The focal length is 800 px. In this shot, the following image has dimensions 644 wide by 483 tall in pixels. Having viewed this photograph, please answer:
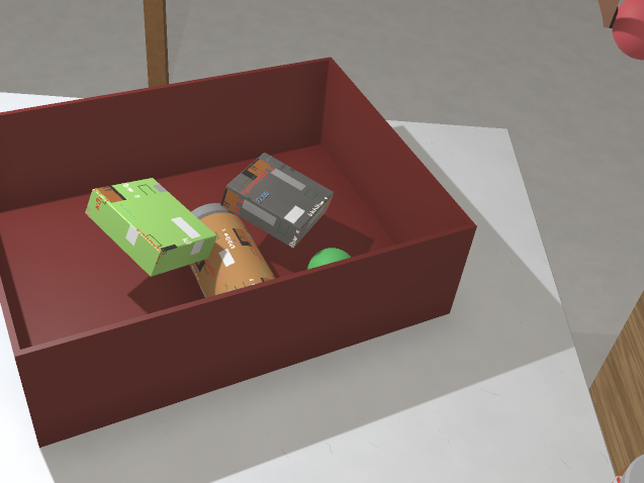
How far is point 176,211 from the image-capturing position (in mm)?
730

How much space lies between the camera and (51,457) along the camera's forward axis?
0.65 meters

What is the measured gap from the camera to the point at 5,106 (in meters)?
0.97

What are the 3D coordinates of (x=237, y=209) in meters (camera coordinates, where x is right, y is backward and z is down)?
(-0.083, -0.782, -0.031)

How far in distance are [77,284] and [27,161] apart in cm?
14.3

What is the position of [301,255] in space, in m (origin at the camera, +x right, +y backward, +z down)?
(-0.021, -0.835, 0.014)

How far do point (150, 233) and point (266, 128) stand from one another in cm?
28.3

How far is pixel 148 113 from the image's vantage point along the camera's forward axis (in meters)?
0.84

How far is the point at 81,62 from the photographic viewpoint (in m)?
2.46

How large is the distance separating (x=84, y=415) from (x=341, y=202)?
380 millimetres

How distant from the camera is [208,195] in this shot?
0.89 m

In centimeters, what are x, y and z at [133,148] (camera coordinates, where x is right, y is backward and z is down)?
(-20.3, -86.1, -10.1)

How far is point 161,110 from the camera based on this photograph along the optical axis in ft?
2.77

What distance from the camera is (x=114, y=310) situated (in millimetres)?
757

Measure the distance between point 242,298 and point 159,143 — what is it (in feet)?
0.99

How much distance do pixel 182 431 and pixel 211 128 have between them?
360 millimetres

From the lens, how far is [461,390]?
28.83 inches
